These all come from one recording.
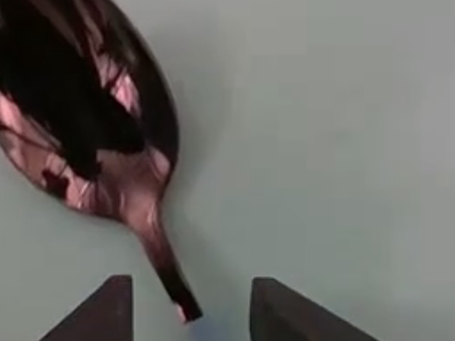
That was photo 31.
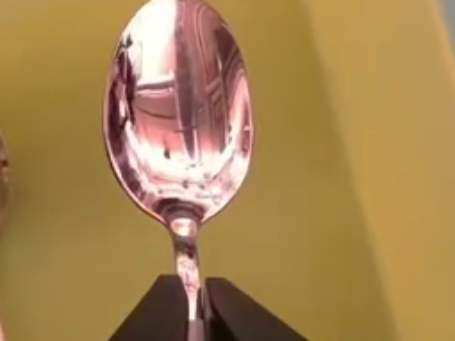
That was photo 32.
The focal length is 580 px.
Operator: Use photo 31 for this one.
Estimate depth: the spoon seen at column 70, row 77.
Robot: 9.7 cm.
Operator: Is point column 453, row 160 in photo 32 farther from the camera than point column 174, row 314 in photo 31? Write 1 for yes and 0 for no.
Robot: 1
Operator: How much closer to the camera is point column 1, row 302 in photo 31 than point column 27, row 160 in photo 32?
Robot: 7.2 cm.
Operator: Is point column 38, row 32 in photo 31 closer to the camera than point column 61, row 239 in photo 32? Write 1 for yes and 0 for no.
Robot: 1
